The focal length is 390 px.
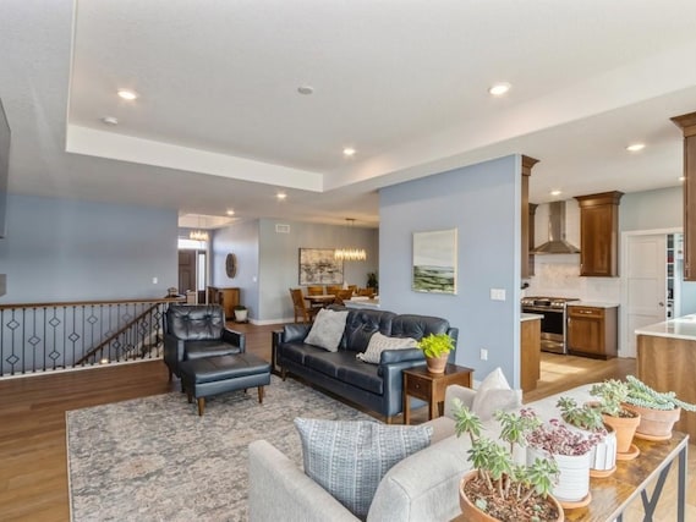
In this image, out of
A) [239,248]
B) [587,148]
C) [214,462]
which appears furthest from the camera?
[239,248]

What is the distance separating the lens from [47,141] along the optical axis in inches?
146

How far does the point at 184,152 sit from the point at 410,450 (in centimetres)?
449

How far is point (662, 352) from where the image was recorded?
11.7 ft

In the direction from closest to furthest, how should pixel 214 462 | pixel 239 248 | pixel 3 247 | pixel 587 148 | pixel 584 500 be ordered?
1. pixel 584 500
2. pixel 214 462
3. pixel 587 148
4. pixel 3 247
5. pixel 239 248

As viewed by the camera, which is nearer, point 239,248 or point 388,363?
point 388,363

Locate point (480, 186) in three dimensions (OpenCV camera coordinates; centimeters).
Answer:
(150, -85, 454)

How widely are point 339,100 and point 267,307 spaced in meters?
6.83

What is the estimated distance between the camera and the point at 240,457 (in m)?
2.93

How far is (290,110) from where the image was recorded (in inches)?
144

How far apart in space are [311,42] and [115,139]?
290 cm

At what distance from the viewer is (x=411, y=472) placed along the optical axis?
1.15 m

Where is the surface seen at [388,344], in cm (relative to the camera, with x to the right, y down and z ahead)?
(39, 82, 389)

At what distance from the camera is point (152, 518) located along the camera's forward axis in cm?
221

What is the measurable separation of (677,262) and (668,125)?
3652 mm

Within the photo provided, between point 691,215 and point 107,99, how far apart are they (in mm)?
4867

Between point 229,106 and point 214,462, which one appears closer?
point 214,462

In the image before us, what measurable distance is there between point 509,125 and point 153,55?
3005 millimetres

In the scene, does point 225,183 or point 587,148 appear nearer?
point 587,148

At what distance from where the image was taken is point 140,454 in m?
2.95

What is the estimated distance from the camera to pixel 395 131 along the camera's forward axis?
426 centimetres

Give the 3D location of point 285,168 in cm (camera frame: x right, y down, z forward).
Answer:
(-91, -135, 570)

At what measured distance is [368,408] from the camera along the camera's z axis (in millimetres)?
3749
